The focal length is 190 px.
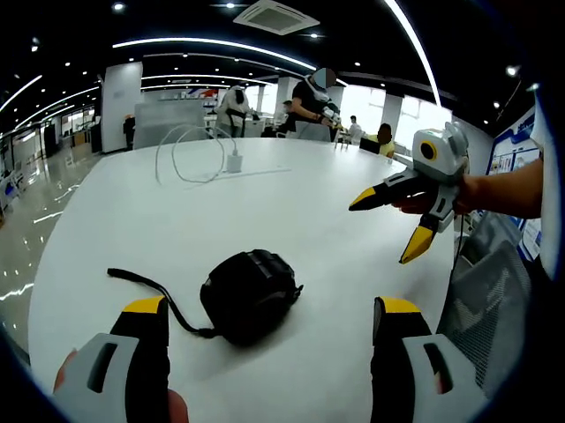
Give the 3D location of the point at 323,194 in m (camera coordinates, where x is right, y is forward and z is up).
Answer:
(0.127, 0.509, 0.055)

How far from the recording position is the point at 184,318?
165mm

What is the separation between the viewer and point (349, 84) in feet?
16.02

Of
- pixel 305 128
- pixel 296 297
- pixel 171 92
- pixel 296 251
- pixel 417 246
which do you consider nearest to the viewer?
pixel 417 246

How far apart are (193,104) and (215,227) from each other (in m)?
1.09

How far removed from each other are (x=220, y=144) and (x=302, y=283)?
874mm

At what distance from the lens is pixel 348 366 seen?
139 millimetres

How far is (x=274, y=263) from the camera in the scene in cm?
15.2

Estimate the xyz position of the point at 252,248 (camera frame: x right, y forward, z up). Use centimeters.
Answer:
(-4.0, 28.5, -5.4)

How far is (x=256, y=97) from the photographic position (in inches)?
230.75

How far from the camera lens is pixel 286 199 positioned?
0.45 metres

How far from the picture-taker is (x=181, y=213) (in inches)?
13.21

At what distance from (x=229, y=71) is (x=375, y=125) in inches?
205.72

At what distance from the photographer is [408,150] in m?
3.98

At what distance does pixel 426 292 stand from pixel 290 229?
284mm

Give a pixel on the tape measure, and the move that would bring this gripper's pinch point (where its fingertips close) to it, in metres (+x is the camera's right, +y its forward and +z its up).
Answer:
(250,294), offset (-0.024, 0.011, -0.001)

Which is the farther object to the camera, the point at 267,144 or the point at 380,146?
the point at 380,146

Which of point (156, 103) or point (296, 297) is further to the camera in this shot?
point (156, 103)
